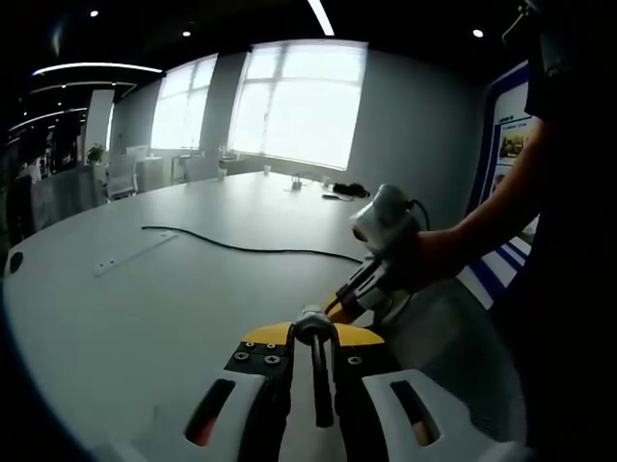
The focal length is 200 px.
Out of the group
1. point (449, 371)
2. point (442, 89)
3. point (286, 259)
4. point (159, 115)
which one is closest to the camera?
point (449, 371)

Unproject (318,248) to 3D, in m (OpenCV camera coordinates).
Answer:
(0.020, 0.047, 0.626)

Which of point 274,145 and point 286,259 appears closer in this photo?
point 286,259

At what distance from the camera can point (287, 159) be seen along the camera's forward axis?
2.51m

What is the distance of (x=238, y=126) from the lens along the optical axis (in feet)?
8.83

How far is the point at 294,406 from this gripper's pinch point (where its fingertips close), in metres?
0.18

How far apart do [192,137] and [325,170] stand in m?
2.66

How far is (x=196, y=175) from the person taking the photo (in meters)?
1.30

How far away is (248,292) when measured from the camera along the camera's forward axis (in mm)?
386

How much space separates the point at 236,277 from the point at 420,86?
2543mm

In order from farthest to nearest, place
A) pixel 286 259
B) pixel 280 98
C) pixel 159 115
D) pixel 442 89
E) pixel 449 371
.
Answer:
1. pixel 159 115
2. pixel 280 98
3. pixel 442 89
4. pixel 286 259
5. pixel 449 371

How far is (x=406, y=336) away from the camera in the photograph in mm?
295

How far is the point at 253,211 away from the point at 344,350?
0.82m

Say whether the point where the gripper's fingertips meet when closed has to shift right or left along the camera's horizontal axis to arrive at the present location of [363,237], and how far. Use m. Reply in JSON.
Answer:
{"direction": "right", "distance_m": 0.062}

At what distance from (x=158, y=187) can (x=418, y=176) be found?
4.01 meters

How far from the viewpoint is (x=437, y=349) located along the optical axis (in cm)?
21.9

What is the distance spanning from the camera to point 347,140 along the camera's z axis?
7.315 feet

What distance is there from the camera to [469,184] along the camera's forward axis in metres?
1.73

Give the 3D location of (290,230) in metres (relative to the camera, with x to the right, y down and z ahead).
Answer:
(-0.076, -0.011, 0.721)

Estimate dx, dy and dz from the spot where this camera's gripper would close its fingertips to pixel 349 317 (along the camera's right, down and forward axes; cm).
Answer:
(4.3, 4.5, 11.9)

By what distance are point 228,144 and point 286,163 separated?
1106 mm

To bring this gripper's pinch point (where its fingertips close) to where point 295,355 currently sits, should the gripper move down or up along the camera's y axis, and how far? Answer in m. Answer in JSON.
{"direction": "down", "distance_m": 0.127}

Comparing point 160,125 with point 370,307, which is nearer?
point 370,307

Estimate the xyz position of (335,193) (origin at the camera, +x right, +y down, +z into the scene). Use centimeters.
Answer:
(18.6, -30.9, 156.7)

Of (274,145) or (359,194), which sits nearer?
(359,194)

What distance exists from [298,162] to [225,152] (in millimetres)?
1307

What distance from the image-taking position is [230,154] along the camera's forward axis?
2.83 metres
